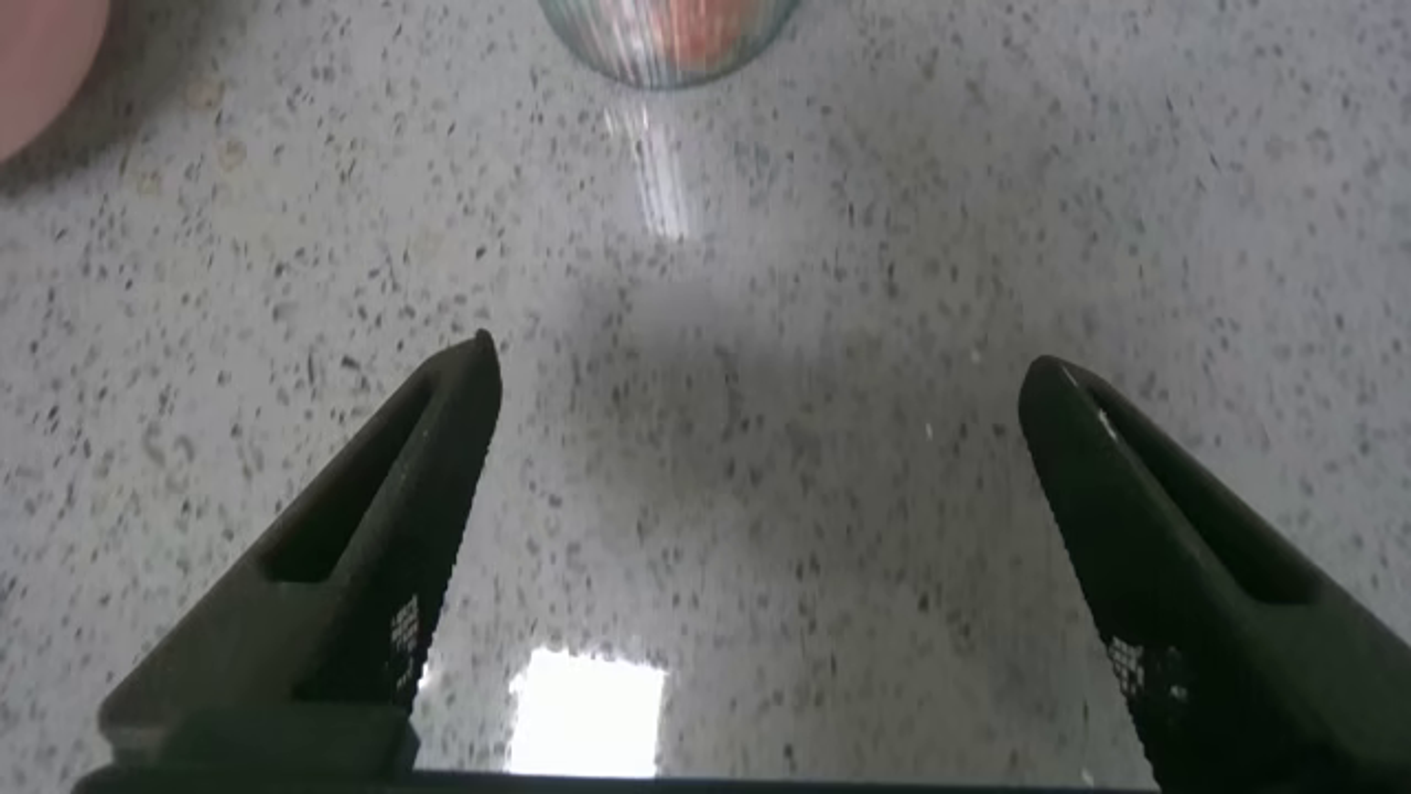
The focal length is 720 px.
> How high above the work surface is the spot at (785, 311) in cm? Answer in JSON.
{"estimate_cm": 0.0}
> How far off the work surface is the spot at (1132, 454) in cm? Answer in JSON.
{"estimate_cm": 8.7}
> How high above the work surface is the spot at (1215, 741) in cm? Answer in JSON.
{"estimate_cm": 10.4}
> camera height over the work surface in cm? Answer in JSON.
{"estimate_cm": 18.2}
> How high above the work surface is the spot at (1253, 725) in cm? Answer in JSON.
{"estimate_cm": 10.9}
